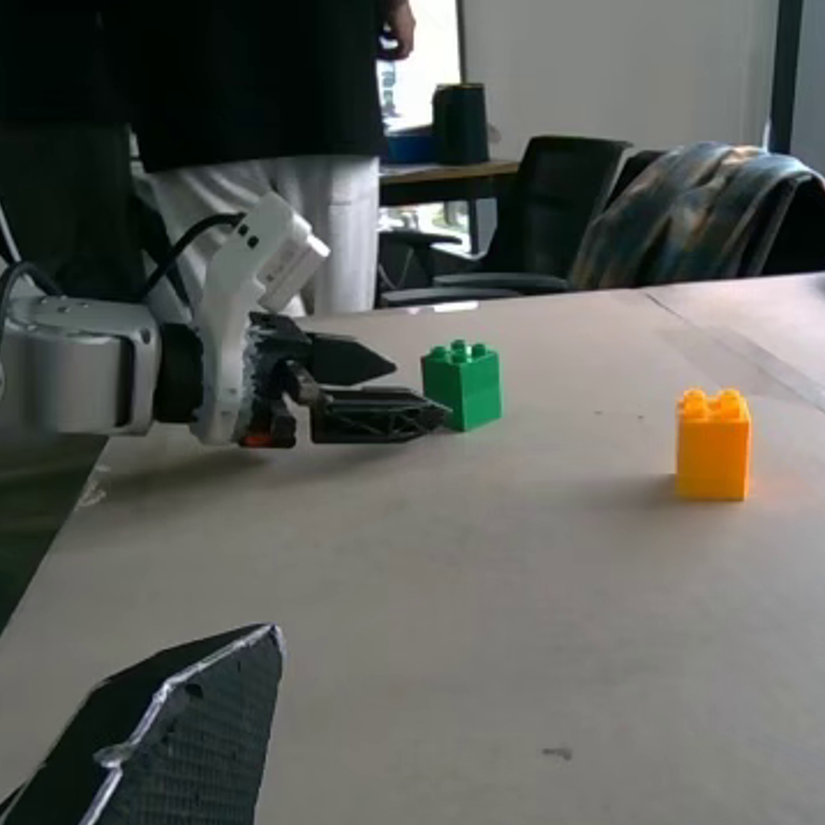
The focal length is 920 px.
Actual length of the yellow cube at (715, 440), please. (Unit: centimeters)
About 5 cm, I think.
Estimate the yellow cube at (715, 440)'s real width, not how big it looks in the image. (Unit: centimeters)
About 3 cm, judging by the image.
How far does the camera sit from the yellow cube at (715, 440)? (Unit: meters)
0.39 m or so.
